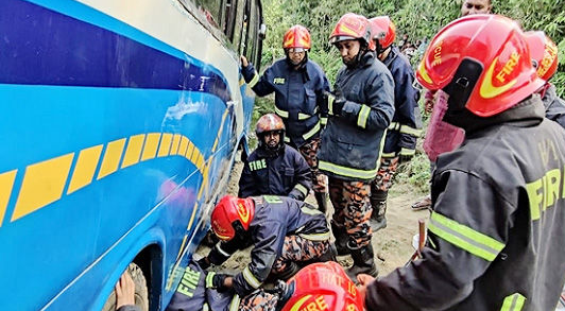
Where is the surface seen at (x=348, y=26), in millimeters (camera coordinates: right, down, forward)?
(439, -865, 3005)

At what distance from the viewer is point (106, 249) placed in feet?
4.04

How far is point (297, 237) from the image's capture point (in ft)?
11.2

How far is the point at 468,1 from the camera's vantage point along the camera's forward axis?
3.57 m

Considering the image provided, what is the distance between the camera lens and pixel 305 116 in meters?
4.62

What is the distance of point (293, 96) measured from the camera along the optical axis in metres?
4.55

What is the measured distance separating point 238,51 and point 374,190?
1.95 m

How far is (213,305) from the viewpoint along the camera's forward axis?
8.58ft

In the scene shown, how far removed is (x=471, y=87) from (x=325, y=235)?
7.65 feet

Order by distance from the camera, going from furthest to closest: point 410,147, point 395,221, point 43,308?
point 395,221 → point 410,147 → point 43,308

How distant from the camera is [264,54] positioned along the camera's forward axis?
1342 cm

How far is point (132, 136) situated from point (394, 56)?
10.9 feet

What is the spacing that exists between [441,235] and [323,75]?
3.45 m

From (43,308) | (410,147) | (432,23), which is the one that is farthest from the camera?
(432,23)

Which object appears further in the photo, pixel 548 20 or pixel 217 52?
pixel 548 20

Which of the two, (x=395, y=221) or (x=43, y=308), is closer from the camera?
(x=43, y=308)

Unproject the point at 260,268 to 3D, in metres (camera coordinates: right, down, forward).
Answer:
(-0.14, 0.69, 2.80)

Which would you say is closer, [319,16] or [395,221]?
[395,221]

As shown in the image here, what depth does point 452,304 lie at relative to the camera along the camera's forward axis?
138 cm

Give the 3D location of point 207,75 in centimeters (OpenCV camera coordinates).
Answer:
(-39, -42, 234)

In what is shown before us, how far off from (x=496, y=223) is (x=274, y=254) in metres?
1.81

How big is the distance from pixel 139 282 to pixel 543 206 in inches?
57.0

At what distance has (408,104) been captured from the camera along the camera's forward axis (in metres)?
4.14
